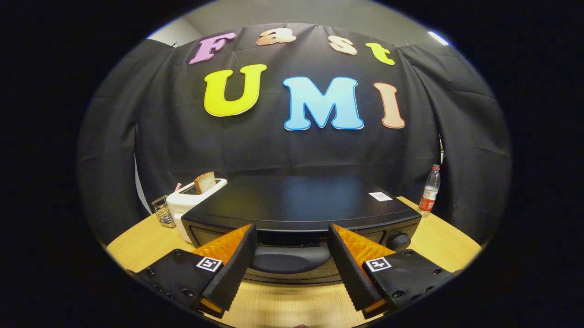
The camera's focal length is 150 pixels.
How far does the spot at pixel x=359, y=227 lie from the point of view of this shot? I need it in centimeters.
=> Close to 13.6 cm.
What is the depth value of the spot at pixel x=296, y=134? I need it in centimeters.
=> Looks like 59.6 cm.
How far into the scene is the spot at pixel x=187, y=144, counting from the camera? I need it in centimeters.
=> Around 55.7 cm.
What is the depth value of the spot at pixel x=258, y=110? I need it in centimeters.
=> Somewhere near 57.2 cm.
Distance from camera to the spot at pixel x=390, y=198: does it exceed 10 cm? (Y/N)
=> Y
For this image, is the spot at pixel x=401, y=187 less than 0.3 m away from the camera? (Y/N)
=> N
